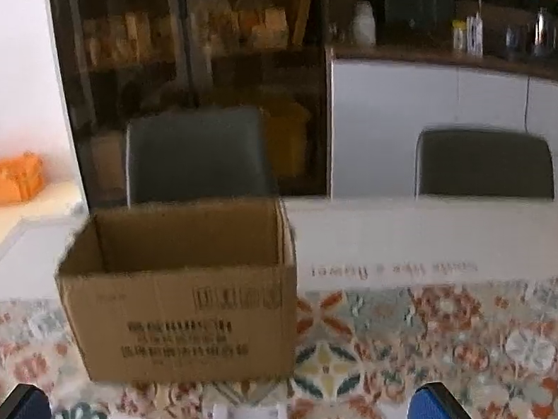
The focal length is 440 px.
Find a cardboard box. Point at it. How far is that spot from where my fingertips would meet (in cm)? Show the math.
Where the fingertips would meet: pixel (233, 384), depth ≈ 12.9 cm
Cardboard box: pixel (170, 291), depth ≈ 39.6 cm
Ahead = object depth - fingertip depth = 39.6 - 12.9 = 26.7 cm
Right of the fingertips ≈ -5.5 cm
Down from the fingertips ≈ -1.1 cm
Total distance = sqrt(ahead^2 + right^2 + down^2) = sqrt(26.7^2 + (-5.5)^2 + (-1.1)^2) = 27.3 cm
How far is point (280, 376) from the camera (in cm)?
45.8
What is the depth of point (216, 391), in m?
0.463
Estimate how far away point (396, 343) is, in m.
0.497
